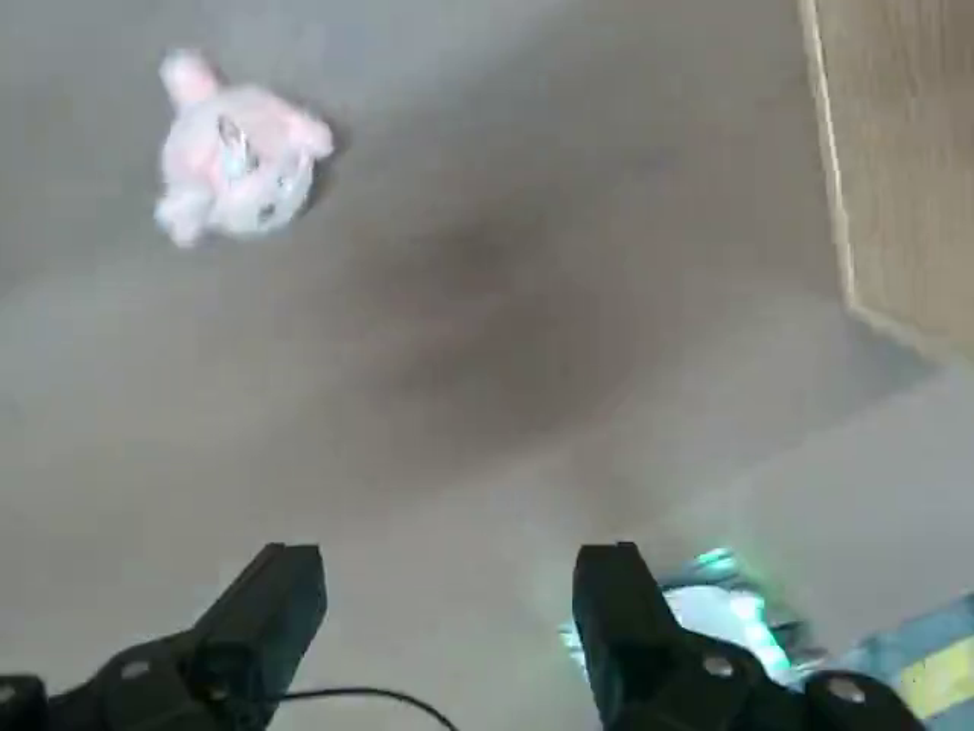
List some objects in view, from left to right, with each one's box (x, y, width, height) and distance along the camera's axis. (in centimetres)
pink plush toy: [155, 50, 180, 198], 29.6 cm
light wooden box: [802, 0, 172, 358], 34.3 cm

